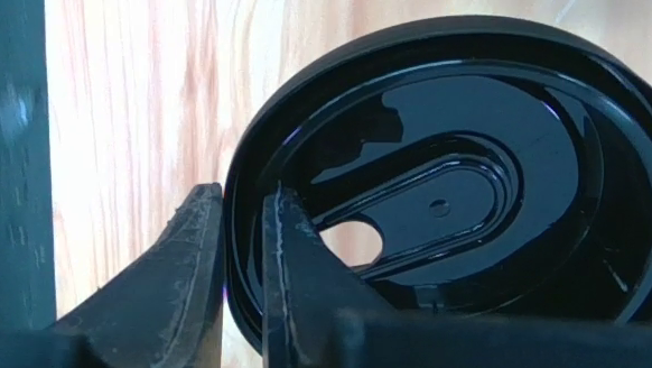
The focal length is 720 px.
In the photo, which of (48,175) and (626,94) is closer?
(626,94)

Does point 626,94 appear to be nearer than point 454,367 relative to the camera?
No

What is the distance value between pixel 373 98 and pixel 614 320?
6.5 centimetres

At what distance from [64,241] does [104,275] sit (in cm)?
2.3

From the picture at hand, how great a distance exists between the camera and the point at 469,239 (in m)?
0.164

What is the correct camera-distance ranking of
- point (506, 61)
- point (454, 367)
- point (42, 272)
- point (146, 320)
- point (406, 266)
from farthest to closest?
point (42, 272) > point (406, 266) > point (506, 61) > point (146, 320) > point (454, 367)

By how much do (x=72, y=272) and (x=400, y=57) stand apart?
0.716 feet

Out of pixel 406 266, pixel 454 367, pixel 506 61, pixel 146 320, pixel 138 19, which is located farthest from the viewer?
pixel 138 19

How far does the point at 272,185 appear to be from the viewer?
0.141 m

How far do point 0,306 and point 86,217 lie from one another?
0.058m

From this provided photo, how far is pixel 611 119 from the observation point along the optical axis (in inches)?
5.71

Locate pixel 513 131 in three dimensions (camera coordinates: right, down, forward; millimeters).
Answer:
(37, -11, 151)

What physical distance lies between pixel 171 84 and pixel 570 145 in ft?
0.606

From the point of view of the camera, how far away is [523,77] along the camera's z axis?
142mm

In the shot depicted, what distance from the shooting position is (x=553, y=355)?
3.6 centimetres

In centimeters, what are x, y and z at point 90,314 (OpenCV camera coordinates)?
(-2.7, 1.5, 8.1)

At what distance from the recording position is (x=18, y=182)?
0.299 m

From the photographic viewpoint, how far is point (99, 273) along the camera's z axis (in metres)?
0.309

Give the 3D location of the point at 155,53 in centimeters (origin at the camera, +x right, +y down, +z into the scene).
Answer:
(-7.1, -5.4, 29.0)

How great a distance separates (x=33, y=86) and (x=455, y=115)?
20.7cm

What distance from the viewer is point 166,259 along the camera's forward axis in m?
0.102

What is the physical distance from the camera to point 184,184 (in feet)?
0.999

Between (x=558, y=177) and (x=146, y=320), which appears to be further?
(x=558, y=177)
